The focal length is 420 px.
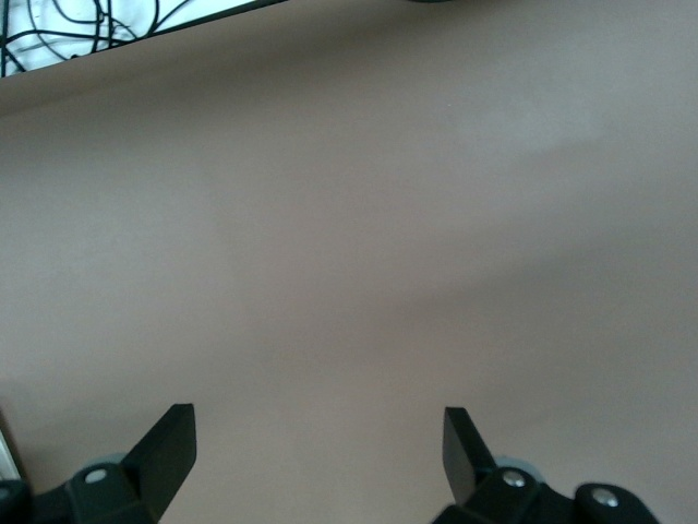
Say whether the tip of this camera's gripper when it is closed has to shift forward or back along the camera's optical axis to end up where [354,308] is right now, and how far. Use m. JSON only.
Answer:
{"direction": "forward", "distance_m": 0.435}

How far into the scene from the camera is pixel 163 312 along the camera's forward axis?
58.1 cm

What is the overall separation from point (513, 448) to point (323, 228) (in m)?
0.437

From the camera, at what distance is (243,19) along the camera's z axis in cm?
55.0

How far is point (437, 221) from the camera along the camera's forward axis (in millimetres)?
594

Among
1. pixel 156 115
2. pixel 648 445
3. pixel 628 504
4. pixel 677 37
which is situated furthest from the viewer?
pixel 648 445

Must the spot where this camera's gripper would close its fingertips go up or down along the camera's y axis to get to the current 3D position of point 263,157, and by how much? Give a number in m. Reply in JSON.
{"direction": "up", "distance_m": 0.203}

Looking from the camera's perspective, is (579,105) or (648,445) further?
(648,445)

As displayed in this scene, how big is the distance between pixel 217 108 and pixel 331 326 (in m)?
0.334

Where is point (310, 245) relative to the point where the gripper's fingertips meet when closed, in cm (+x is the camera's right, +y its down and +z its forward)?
(-4.6, -8.5, 42.2)

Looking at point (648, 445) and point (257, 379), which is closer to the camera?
point (257, 379)

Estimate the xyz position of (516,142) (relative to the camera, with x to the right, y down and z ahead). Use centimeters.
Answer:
(23.2, -17.0, 59.1)

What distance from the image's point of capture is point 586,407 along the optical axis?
637 mm

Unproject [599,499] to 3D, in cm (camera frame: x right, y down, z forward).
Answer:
(5.6, 5.3, 9.5)

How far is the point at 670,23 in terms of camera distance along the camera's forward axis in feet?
1.932

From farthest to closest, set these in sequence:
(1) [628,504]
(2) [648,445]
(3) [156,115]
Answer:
(2) [648,445] > (3) [156,115] > (1) [628,504]

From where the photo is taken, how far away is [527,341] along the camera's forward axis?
24.42 inches

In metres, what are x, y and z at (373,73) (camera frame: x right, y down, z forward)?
(0.030, -0.257, 0.569)

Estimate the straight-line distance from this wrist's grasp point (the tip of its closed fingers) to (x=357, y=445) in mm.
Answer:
501

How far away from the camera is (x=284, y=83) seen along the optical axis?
0.562 m

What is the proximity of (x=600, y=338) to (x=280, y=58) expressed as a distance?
0.609 metres

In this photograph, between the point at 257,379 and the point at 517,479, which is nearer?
the point at 517,479

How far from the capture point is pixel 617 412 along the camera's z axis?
64.1 cm

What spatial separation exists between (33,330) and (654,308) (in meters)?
0.894

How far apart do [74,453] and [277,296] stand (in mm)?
366

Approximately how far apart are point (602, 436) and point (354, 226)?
0.499 meters

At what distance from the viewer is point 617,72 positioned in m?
0.591
